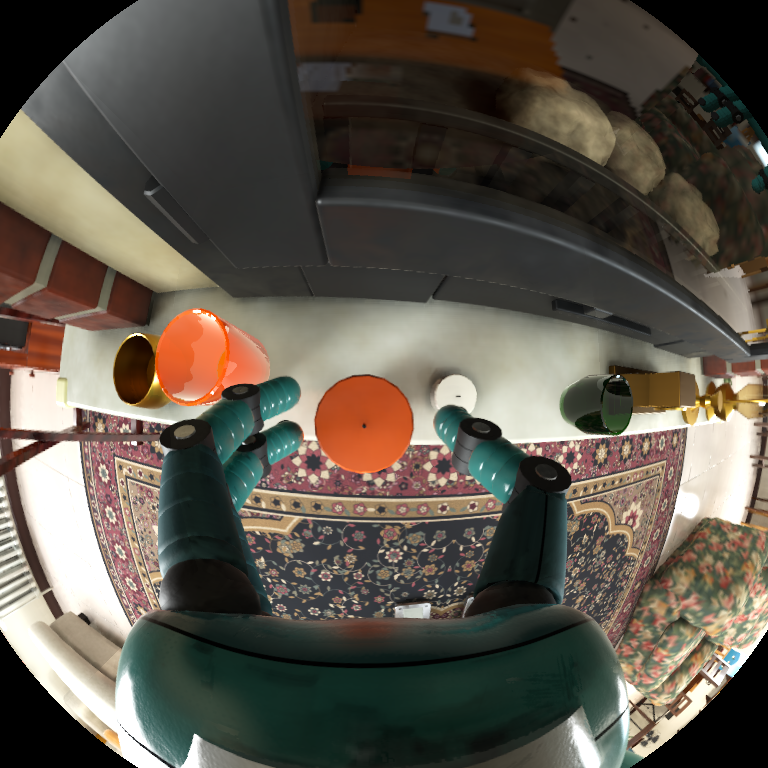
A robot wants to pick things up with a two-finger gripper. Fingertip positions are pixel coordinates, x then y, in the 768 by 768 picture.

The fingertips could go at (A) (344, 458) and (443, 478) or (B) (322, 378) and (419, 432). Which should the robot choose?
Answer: B

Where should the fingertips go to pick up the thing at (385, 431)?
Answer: [[305, 424], [423, 411]]

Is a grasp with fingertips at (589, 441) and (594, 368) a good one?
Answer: Yes

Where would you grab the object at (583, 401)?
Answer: [[593, 444], [595, 364]]

